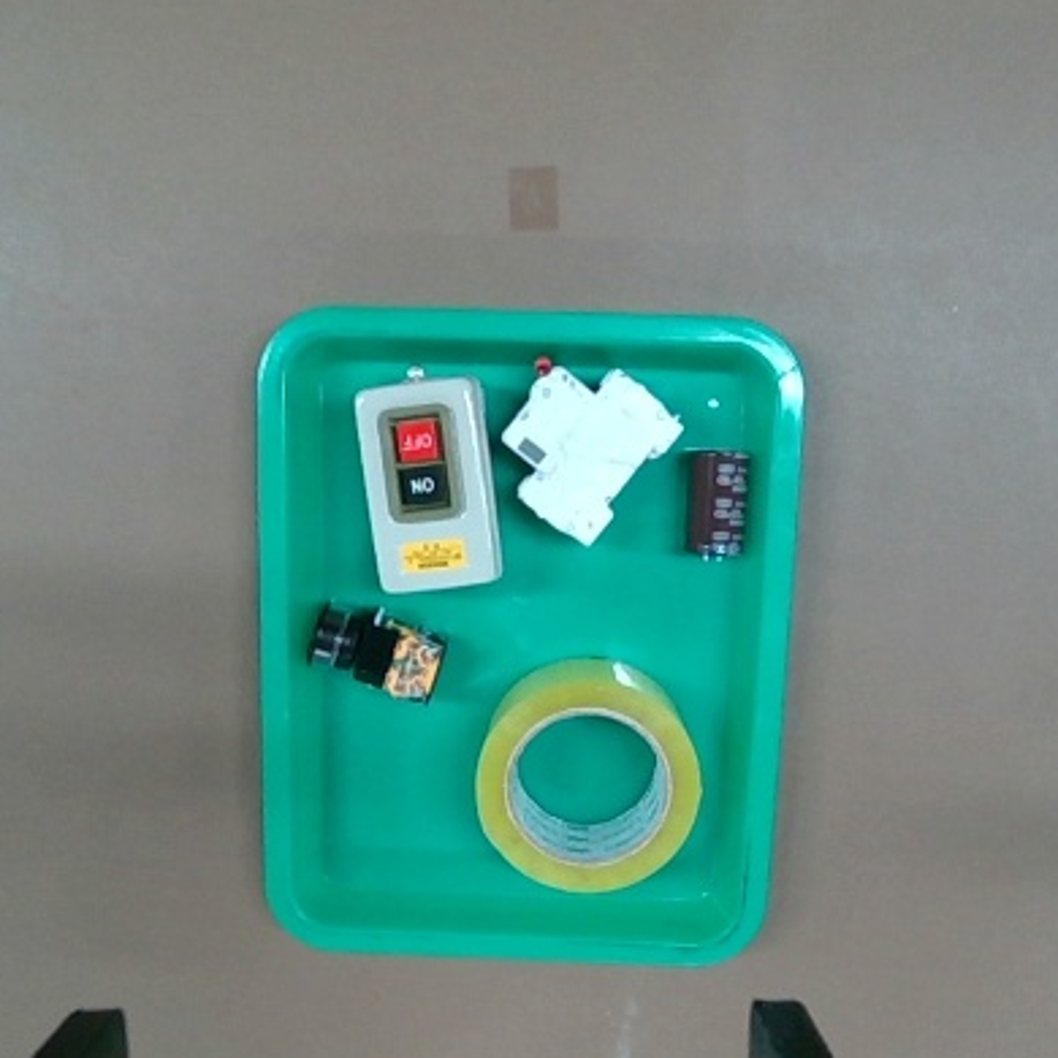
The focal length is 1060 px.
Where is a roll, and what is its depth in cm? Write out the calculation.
Pixel: (619, 853)
Endpoints: (476, 775), (698, 775)
Apparent span = 698 - 476 = 222 px
Actual span ≈ 10.9 cm
Distance = focal length × actual span / apparent span = 1060 × 10.9 / 222 = 52.0 cm
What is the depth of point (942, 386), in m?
0.518
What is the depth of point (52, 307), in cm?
52.7
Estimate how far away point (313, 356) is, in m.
0.514
